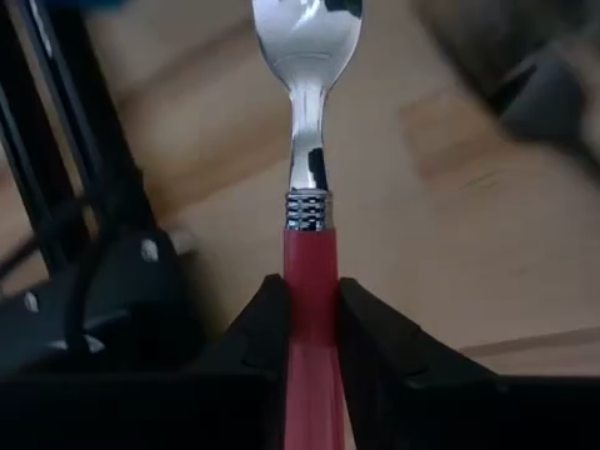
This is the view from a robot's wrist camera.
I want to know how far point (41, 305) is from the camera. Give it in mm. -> Roughly 188 mm from the viewpoint.
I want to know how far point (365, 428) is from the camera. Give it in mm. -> Roughly 77 mm from the viewpoint.
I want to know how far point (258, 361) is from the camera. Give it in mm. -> Roughly 61 mm from the viewpoint.
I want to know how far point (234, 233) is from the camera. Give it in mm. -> Roughly 190 mm from the viewpoint.
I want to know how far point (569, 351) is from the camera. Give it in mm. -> Roughly 144 mm from the viewpoint.
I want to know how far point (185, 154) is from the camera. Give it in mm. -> Roughly 194 mm from the viewpoint.
